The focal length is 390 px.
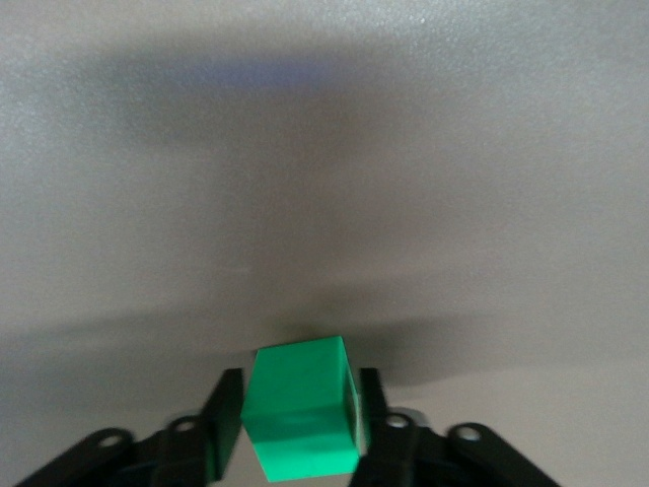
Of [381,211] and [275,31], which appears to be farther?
[381,211]

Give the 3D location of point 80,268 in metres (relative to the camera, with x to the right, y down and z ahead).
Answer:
(-0.095, 0.009, 0.150)

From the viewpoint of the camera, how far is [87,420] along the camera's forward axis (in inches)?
7.26

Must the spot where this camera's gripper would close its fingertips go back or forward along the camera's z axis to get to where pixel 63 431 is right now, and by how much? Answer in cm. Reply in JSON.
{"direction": "forward", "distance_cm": 2.4}

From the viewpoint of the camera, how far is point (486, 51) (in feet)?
0.38

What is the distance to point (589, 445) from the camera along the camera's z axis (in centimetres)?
18.3

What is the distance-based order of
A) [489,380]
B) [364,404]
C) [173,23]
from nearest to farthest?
[173,23] → [364,404] → [489,380]

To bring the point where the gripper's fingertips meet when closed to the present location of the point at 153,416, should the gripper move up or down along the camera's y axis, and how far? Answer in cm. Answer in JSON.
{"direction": "down", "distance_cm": 2.0}

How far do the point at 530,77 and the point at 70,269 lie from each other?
0.17 meters

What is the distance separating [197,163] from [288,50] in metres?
0.05

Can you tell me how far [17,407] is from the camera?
0.18m

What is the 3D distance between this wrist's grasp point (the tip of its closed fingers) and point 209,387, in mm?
43

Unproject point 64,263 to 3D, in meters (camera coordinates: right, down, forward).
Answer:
(-0.101, 0.007, 0.149)

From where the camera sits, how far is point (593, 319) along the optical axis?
0.503 ft

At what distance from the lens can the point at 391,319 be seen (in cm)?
15.6

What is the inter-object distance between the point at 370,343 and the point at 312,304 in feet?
0.10

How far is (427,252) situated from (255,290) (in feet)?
0.22

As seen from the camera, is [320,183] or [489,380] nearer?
[320,183]

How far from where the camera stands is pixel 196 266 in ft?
0.49

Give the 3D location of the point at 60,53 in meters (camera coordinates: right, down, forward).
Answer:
(-0.081, -0.059, 0.119)

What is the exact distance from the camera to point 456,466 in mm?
101

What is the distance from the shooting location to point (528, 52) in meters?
0.12

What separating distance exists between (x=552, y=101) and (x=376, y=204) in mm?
63

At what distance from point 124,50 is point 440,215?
114mm

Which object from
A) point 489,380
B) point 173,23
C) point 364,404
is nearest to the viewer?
point 173,23

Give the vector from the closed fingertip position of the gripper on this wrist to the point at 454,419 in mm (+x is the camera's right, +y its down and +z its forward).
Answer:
(69, 20, 14)

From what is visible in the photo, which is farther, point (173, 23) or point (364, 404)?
point (364, 404)
